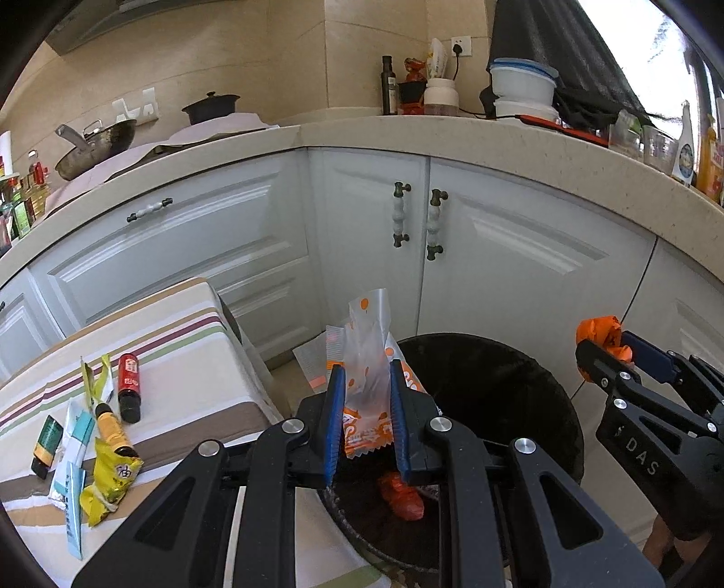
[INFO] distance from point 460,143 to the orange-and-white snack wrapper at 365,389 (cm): 32.4
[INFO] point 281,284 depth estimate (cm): 79.0
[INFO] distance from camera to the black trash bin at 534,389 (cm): 27.7
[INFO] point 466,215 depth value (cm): 37.2
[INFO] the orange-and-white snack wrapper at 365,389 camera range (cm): 11.4
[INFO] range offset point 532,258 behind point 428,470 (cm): 24.8
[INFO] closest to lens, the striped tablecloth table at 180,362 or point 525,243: striped tablecloth table at 180,362
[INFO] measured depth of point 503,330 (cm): 39.6
